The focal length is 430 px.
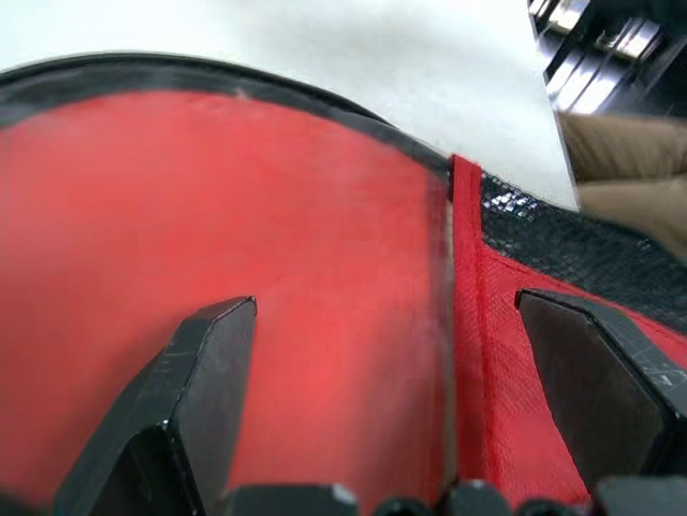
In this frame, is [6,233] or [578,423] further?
[6,233]

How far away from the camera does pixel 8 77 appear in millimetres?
128

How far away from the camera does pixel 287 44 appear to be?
22.8 cm

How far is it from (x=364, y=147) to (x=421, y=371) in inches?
3.79

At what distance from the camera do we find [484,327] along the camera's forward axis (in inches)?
4.96

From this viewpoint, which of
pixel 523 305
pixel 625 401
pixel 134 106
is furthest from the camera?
pixel 134 106

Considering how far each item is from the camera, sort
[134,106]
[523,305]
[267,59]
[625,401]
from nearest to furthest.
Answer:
1. [625,401]
2. [523,305]
3. [134,106]
4. [267,59]

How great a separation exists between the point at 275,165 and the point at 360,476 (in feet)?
0.351

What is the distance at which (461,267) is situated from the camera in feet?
0.463

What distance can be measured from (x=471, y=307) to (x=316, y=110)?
0.106 m

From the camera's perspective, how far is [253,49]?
0.214 metres

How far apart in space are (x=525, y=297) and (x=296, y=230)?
0.237ft

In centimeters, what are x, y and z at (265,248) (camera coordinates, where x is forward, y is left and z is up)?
(12.8, 2.4, 0.4)

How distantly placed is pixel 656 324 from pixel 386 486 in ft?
0.378

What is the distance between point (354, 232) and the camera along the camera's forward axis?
5.69 inches

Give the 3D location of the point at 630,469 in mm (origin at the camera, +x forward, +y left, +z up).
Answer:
(66, -45, -33)

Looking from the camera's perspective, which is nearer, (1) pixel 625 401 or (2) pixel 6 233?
(1) pixel 625 401

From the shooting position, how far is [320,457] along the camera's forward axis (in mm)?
98

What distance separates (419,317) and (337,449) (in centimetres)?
4.7

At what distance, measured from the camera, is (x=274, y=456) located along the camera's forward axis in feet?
0.315

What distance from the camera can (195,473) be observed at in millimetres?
64

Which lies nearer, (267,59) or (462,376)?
(462,376)

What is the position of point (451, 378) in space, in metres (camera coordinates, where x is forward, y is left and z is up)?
(0.118, -0.030, -0.033)
